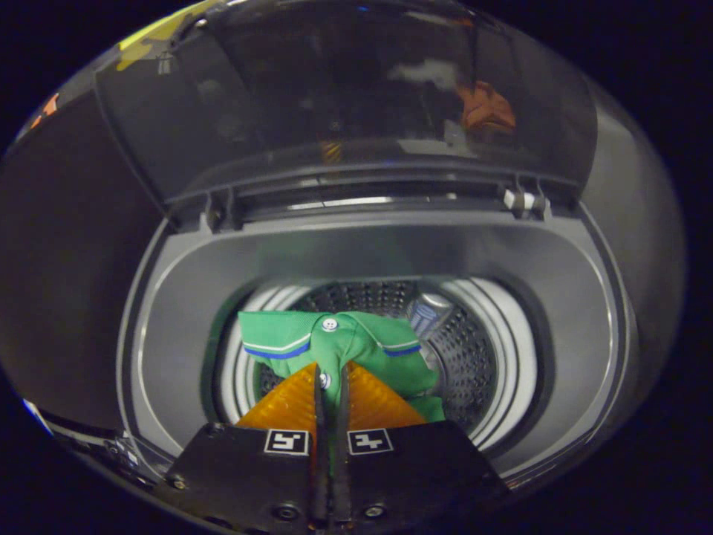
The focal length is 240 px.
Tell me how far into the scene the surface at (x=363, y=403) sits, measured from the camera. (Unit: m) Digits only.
0.092

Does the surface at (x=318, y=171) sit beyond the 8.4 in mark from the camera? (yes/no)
No.

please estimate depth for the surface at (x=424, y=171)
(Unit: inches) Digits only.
6.1

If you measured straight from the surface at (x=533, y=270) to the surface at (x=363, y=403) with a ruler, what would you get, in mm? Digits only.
180

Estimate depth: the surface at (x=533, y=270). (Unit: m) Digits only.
0.164

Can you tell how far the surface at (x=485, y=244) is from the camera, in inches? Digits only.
6.7

